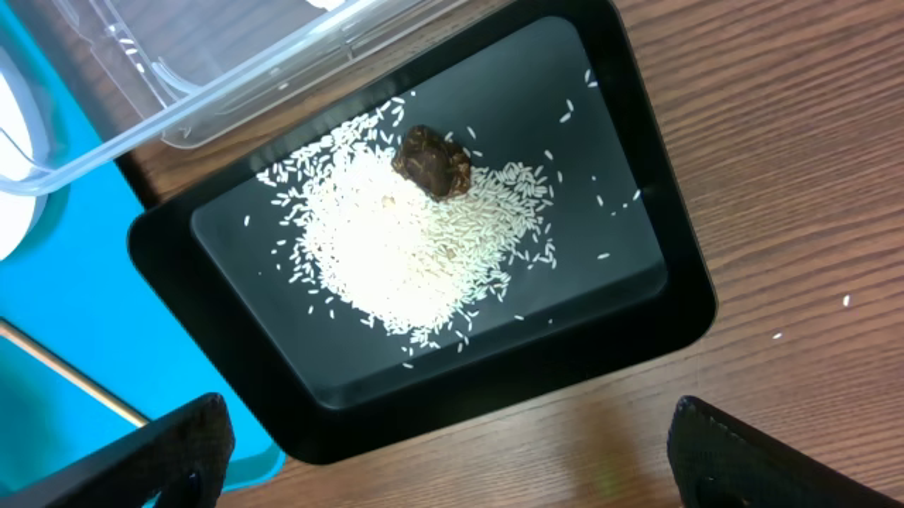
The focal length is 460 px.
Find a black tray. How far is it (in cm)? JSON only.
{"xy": [321, 381], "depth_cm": 32.0}
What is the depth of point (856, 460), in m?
0.304
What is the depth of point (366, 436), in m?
0.302
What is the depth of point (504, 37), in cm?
22.4
